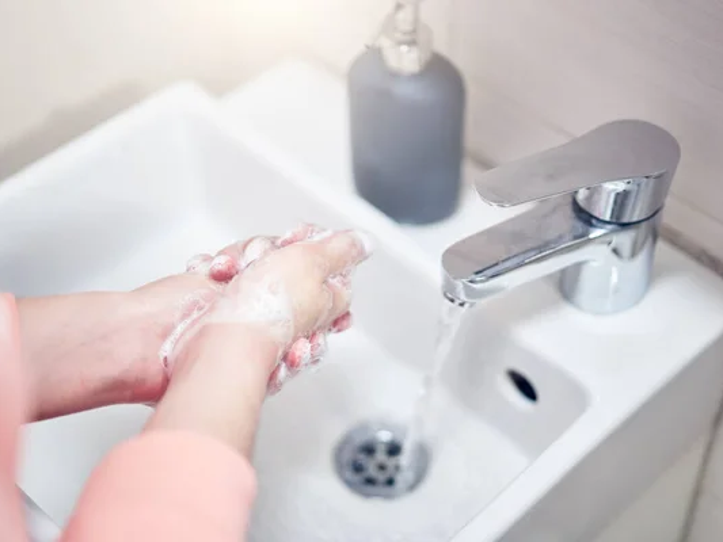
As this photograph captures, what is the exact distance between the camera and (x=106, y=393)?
0.58 metres

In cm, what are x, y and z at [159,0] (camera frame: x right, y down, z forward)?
(-17, -22, 79)

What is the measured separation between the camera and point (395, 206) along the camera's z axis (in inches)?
27.2

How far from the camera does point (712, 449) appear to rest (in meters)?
0.73

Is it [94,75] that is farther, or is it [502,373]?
[94,75]

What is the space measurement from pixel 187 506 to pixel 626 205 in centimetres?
30

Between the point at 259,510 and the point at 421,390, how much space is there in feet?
0.48

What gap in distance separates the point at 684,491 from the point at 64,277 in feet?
1.71

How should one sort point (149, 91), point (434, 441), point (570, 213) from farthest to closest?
point (149, 91) → point (434, 441) → point (570, 213)

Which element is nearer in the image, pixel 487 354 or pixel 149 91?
pixel 487 354

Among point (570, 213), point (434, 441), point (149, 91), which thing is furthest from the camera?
point (149, 91)

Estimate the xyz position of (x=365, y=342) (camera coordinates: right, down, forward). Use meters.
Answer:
(0.00, 0.06, 0.74)

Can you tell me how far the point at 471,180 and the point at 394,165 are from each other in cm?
9

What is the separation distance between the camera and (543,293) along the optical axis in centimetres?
64

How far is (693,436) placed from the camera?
69cm

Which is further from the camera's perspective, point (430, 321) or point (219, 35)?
point (219, 35)

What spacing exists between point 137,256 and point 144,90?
5.9 inches

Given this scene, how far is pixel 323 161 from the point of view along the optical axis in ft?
2.47

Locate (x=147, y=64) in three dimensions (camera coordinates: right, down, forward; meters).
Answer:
(-0.18, -0.18, 0.81)

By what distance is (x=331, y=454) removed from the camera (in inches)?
27.0

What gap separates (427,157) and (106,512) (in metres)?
0.35

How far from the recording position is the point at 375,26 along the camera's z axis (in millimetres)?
756

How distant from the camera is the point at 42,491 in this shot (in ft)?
2.15
